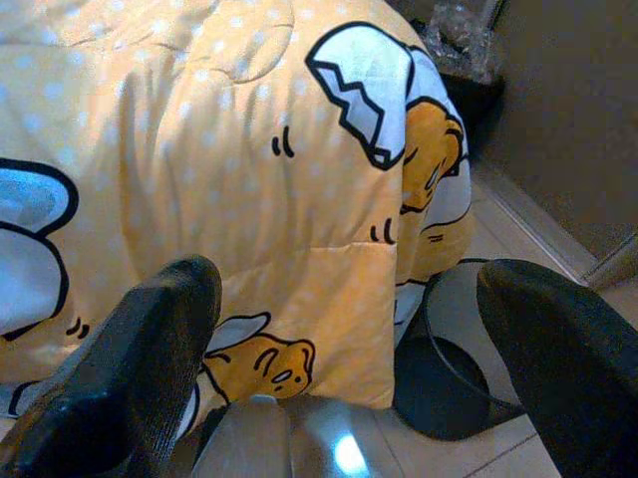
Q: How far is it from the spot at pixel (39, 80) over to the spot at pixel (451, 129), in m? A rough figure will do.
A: approx 0.35 meters
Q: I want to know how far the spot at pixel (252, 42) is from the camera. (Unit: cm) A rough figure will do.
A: Approximately 30 centimeters.
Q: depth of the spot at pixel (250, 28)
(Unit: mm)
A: Looks like 302 millimeters.
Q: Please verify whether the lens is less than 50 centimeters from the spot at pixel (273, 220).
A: yes
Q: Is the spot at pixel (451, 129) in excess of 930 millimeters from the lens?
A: no
